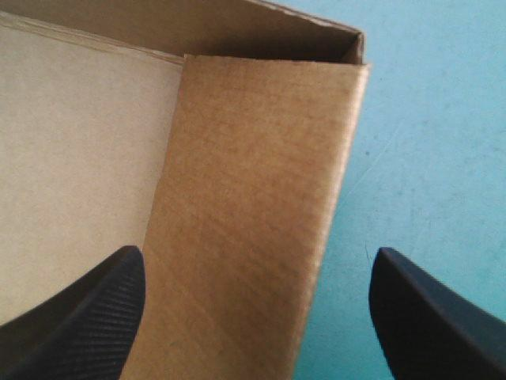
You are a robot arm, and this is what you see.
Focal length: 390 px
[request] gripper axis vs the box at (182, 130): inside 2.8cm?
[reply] No.
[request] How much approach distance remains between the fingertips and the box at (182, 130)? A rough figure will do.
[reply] About 8cm.
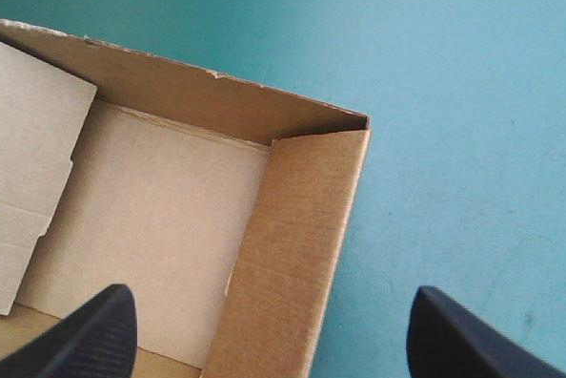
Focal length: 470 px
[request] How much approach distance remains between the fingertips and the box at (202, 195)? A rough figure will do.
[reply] About 25cm.
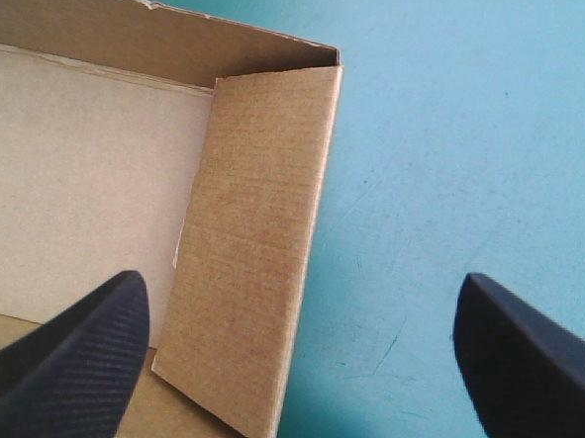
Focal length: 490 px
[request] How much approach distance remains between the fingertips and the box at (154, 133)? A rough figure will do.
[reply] About 22cm.
